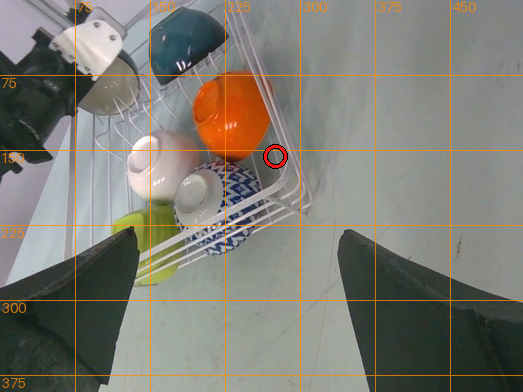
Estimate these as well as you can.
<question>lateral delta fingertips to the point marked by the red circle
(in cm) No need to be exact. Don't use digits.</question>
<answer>five centimetres right</answer>
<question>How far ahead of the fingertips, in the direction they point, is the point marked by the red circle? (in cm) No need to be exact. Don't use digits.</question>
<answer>twenty-four centimetres</answer>
